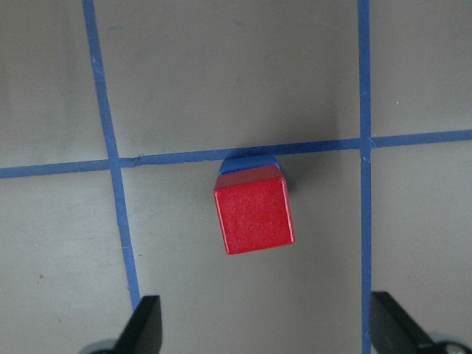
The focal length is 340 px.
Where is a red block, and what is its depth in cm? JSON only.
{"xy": [251, 197], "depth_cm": 23.2}
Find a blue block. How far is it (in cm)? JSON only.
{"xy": [231, 165], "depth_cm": 28.9}
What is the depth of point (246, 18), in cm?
29.8
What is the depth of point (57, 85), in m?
0.310
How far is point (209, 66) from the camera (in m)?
0.306
